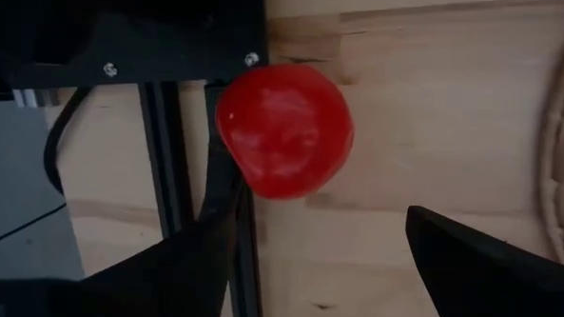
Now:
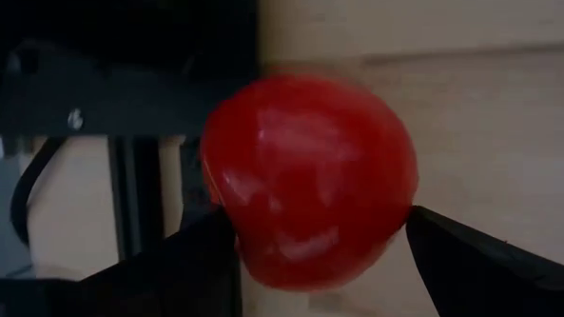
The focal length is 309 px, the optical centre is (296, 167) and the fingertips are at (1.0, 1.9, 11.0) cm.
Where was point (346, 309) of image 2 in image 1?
[334, 205]
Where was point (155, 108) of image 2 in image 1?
[183, 56]
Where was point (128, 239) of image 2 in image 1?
[162, 169]
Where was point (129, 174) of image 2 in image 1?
[159, 113]
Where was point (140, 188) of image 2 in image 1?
[169, 125]
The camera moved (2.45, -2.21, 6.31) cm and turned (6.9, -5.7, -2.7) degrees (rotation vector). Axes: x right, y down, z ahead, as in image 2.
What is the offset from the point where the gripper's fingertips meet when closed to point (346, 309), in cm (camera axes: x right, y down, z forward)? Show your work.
Match in image 1: (334, 205)
Lens distortion: small
Without the rotation = (334, 205) rotated by (-6.9, 5.7, 2.7) degrees = (364, 247)
Parallax in y = 247 - 309 = -62 px
Pixels from centre = 247 - 167 = 80 px
Depth = (focal length * move down - pixels from centre * move ahead) / parallax = (309 * (-2.21) - 80 * 6.31) / (-62) = (-682.89 - 504.8) / (-62) = -1187.69 / (-62) = 19.2 cm
Right of the camera = (x - centre x) * depth / focal length = (346 - 296) * 19.2 / 309 = 3.1 cm
Down from the camera = (y - centre y) * depth / focal length = (309 - 167) * 19.2 / 309 = 8.8 cm
Offset = (right, down, depth) - fingertips = (3.1, 8.8, 19.2) - (1.0, 1.9, 11.0) = (2.1, 6.9, 8.2) cm
Between the fingers? no
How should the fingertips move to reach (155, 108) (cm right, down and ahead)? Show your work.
Match in image 1: (183, 56)
Lens distortion: small
Without the rotation = (183, 56) rotated by (-6.9, 5.7, 2.7) degrees = (224, 95)
Parallax in x = 224 - 155 = 69 px
Pixels from centre = 224 - 296 = -72 px
Depth = (focal length * move right - pixels from centre * move ahead) / parallax = (309 * 2.45 - (-72) * 6.31) / 69 = (757.05 - (-454.32)) / 69 = 1211.37 / 69 = 17.6 cm
Right of the camera = (x - centre x) * depth / focal length = (155 - 296) * 17.6 / 309 = -8.0 cm
Down from the camera = (y - centre y) * depth / focal length = (108 - 167) * 17.6 / 309 = -3.4 cm
Offset = (right, down, depth) - fingertips = (-8.0, -3.4, 17.6) - (1.0, 1.9, 11.0) = (-9.0, -5.3, 6.6) cm
Between the fingers? no
